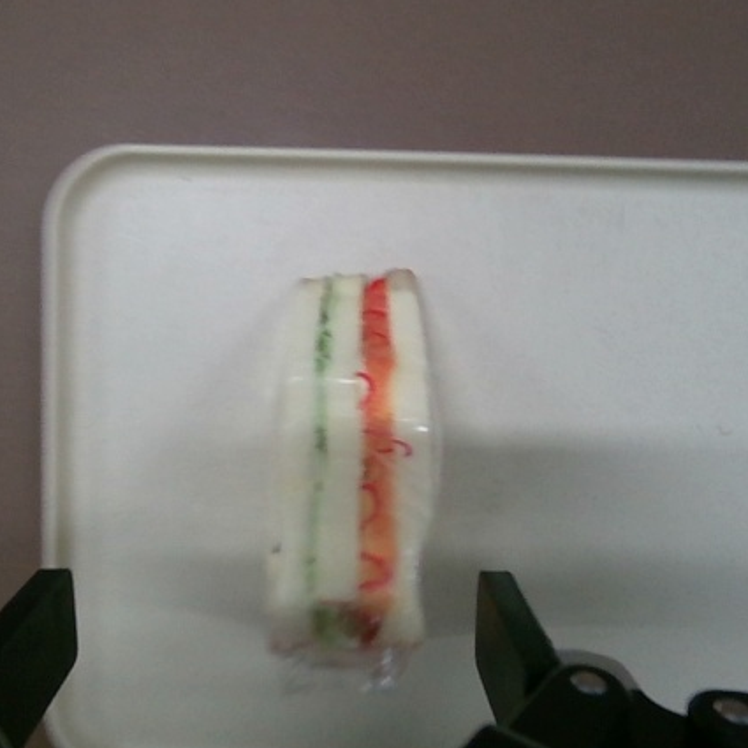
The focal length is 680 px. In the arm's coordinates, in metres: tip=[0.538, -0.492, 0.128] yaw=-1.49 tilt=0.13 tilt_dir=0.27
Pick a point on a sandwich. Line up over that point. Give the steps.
Sandwich: pixel (352, 456)
Spot straight below the gripper: (294, 532)
Error right in the picture ≈ 0.018 m
Error up in the picture ≈ 0.021 m
Picture right, in the arm's axes = (cos(yaw), sin(yaw)) = (cos(-1.49), sin(-1.49)) = (0.081, -0.997)
Picture up, in the arm's axes = (-sin(yaw), cos(yaw)) = (0.997, 0.081)
Move = error right × picture right + error up × picture up = 0.018 × (0.081, -0.997) + 0.021 × (0.997, 0.081) = (0.022, -0.016) m
Target = tip + move = (0.538, -0.492) + (0.022, -0.016) = (0.560, -0.508) m
Length of the move = √(0.022² + (-0.016)²) = 0.027 m
Lined up before the move (within 0.02 m)? 0.027 ≥ 0.02, so no
